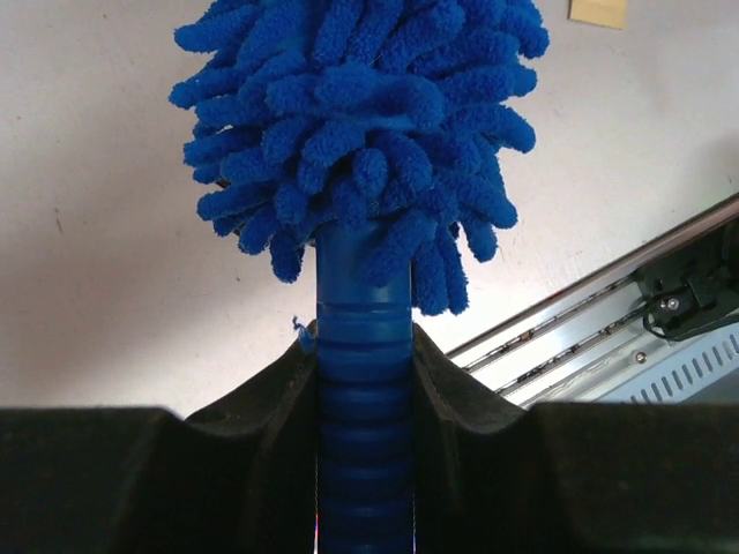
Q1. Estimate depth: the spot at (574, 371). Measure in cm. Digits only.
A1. 37.3

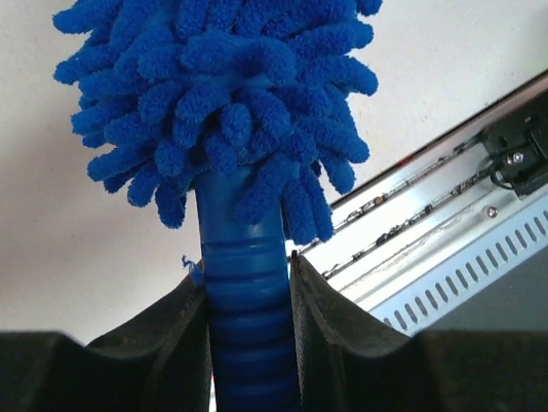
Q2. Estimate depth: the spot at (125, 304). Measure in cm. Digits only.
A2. 31.8

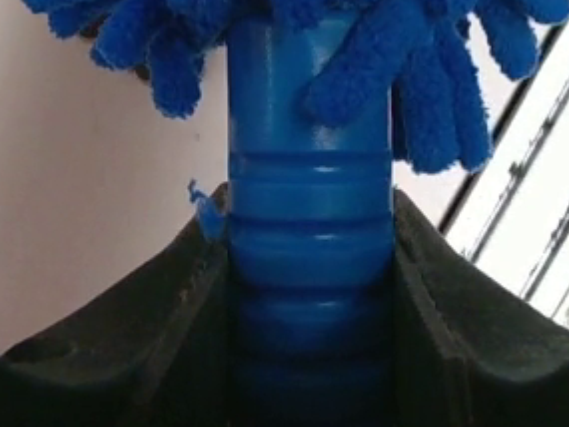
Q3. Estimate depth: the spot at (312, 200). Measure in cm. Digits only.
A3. 11.3

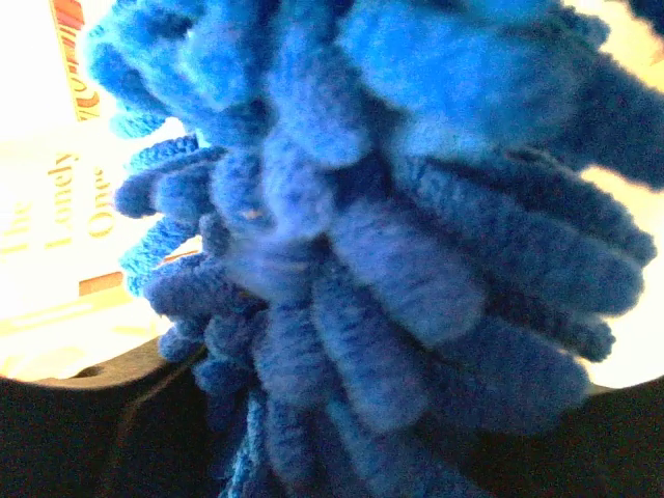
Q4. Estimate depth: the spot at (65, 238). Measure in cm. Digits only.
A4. 35.7

